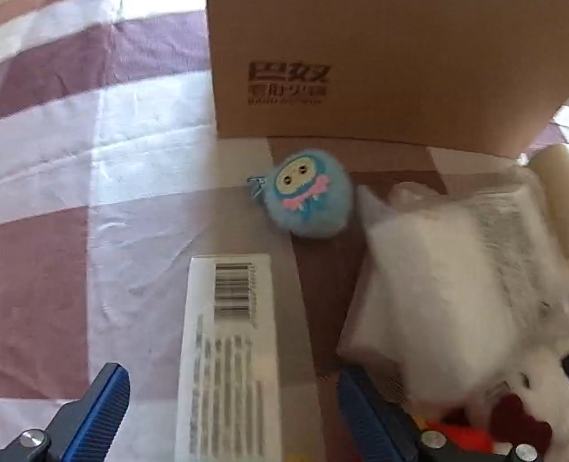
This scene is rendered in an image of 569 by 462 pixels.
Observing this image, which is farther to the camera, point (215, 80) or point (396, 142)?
point (396, 142)

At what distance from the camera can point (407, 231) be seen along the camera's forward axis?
102mm

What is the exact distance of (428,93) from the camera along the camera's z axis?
177mm

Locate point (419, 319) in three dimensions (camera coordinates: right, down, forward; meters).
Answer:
(0.042, 0.026, 0.100)

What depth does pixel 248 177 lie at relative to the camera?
0.181m

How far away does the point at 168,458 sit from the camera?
4.58 inches

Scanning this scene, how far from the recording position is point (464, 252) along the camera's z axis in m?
0.100

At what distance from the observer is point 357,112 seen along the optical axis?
0.189 meters

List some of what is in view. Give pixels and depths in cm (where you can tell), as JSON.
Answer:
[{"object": "checked cloth", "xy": [11, 221], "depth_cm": 15.2}, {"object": "barcode", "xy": [233, 291]}, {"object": "blue plush ball", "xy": [305, 194], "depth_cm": 15.4}, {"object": "big cardboard box", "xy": [381, 12], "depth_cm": 12.9}, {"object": "white tissue pack", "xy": [437, 279], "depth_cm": 9.6}]

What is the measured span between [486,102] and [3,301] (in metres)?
0.298

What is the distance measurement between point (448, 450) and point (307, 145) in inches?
6.68

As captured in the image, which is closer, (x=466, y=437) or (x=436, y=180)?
(x=466, y=437)

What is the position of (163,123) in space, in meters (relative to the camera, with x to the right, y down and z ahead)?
(-0.070, -0.066, 0.192)

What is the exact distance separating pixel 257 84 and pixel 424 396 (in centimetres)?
15.4

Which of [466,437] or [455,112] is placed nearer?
[466,437]

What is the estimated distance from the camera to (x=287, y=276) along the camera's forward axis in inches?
6.26

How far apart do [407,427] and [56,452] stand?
0.088 m

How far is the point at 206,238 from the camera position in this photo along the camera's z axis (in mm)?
162
